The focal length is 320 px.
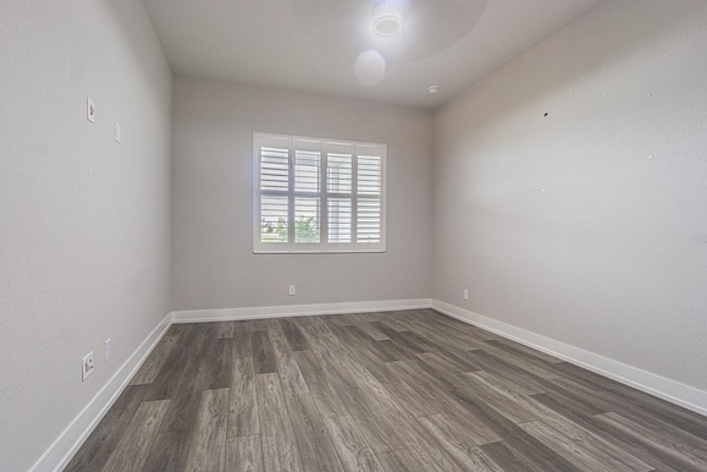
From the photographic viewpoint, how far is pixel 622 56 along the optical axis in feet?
7.48

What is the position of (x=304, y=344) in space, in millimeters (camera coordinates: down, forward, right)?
(988, 2881, -449)

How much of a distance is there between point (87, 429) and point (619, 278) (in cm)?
331

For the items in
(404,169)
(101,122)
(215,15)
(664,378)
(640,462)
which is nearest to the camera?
(640,462)

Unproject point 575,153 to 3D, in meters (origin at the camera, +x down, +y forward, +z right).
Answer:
(-0.65, 2.59, 1.77)

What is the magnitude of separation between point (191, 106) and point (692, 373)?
184 inches

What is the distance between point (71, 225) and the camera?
55.0 inches

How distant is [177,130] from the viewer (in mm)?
3465

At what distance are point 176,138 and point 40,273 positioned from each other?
8.81 feet

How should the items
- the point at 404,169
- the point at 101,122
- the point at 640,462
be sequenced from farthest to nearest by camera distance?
the point at 404,169
the point at 101,122
the point at 640,462

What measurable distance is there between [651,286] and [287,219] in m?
3.27

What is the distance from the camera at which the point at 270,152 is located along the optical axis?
12.3 feet

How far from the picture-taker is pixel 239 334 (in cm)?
312

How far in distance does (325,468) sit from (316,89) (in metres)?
3.69

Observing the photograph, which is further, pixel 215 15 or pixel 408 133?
pixel 408 133

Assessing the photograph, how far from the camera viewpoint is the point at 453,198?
4017 millimetres

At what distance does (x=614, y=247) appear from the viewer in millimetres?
2299

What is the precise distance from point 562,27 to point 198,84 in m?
3.56

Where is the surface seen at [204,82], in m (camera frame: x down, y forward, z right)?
(-1.72, 3.57, -1.68)

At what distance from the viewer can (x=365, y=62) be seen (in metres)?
3.20

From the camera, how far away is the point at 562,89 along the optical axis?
8.85 ft

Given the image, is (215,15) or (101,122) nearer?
(101,122)

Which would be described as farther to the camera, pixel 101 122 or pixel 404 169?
pixel 404 169
